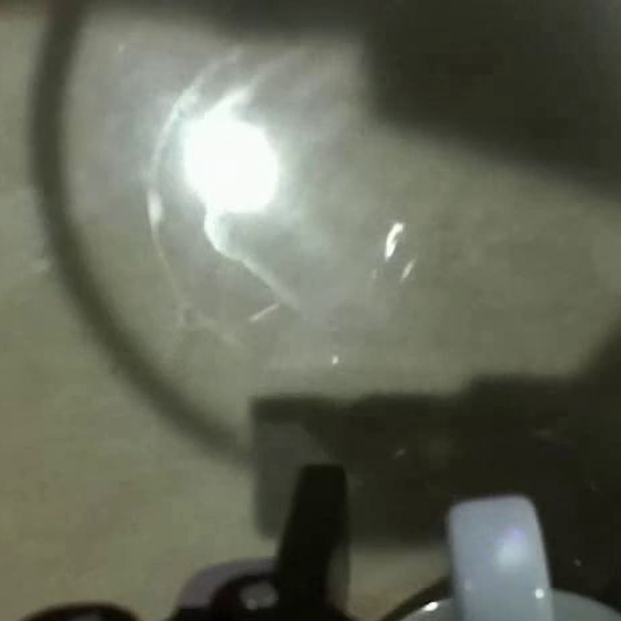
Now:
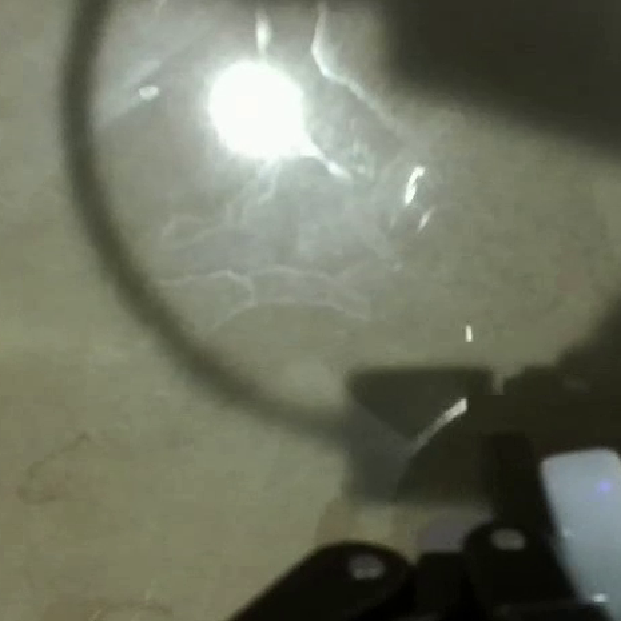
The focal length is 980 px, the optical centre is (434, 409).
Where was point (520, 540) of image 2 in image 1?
on the gripper
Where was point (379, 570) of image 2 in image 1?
on the gripper
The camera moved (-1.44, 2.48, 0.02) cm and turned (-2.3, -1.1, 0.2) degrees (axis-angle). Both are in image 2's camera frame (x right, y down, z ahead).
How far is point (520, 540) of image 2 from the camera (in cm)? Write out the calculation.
In image 1: it moves with the camera, so can't triangulate
Estimated depth ≈ 12.7 cm
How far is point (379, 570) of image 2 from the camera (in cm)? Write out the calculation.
In image 1: it moves with the camera, so can't triangulate
Estimated depth ≈ 11.8 cm
